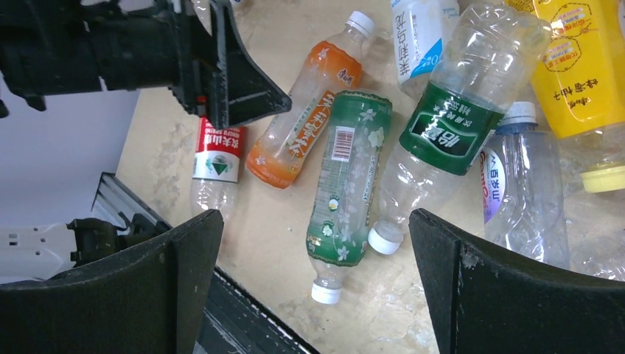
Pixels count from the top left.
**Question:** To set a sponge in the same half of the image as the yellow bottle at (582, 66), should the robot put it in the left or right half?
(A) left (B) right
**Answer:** (B) right

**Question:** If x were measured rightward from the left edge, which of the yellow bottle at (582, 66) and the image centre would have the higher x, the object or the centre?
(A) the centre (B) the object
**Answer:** (B) the object

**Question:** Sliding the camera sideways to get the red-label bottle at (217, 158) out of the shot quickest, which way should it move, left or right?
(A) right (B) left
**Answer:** (A) right

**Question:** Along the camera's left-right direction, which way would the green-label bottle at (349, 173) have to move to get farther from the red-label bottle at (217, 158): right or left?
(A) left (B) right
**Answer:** (B) right

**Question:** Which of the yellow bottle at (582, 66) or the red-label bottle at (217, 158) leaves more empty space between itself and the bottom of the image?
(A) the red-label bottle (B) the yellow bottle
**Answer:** (B) the yellow bottle

